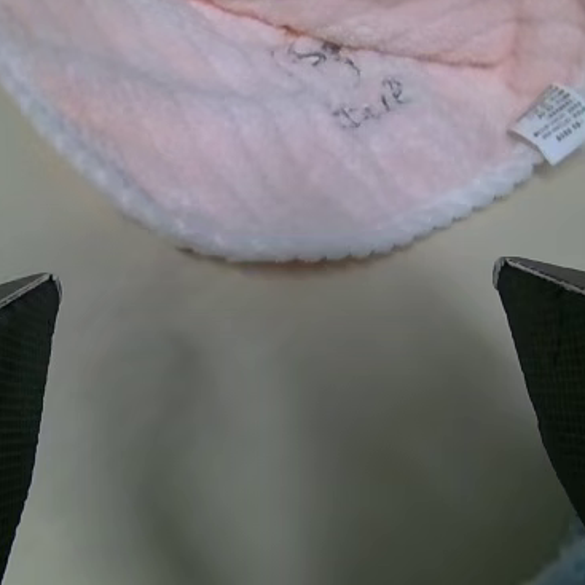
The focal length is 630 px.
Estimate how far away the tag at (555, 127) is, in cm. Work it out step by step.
Actual span ≈ 2.3 cm
Opposite edges: (535, 149), (582, 99)
Apparent span = √((582 − 535)² + (149 − 99)²) = 69 px
Distance from the camera = focal length × actual span / apparent span = 630 × 2.3 / 69 = 21.0 cm
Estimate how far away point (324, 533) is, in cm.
13.2
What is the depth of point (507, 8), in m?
0.207
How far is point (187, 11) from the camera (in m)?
0.228
